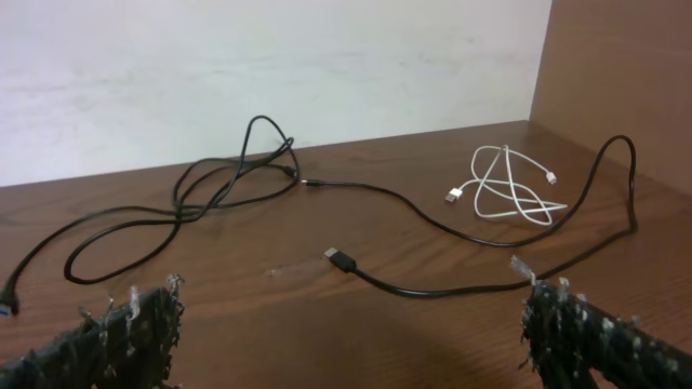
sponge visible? no
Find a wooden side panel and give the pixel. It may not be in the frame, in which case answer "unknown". x=626, y=65
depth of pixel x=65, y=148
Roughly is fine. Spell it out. five hundred thirty-five millimetres
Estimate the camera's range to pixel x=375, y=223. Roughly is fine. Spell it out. four hundred twenty-three millimetres
